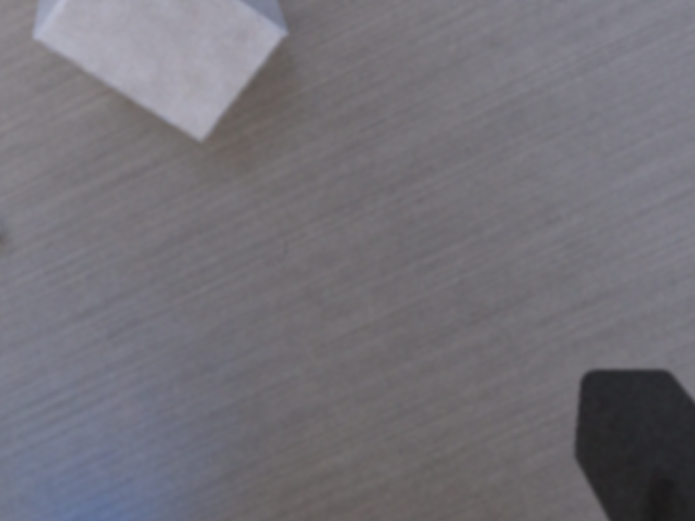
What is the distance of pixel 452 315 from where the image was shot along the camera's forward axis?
0.391 m

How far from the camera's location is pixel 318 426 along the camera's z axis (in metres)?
0.408

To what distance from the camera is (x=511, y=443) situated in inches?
16.87

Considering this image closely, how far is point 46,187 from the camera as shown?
33.7 centimetres

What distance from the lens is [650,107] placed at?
35.9cm

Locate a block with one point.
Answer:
(159, 11)

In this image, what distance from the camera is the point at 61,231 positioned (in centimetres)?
34.6
